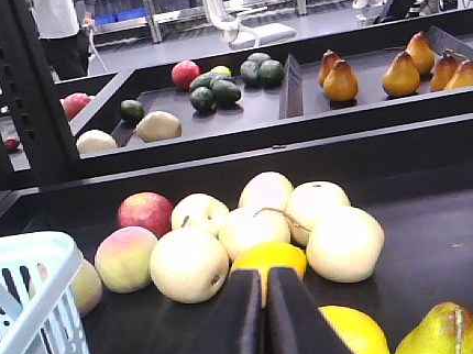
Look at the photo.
- Sweeping your eyes across from the right edge, would the yellow round fruit located at (358, 331) be seen before or after the midpoint?
- before
- For a person standing where the camera is and facing the same way, which hand, right or left, is farther from the yellow round fruit located at (358, 331)?
- left
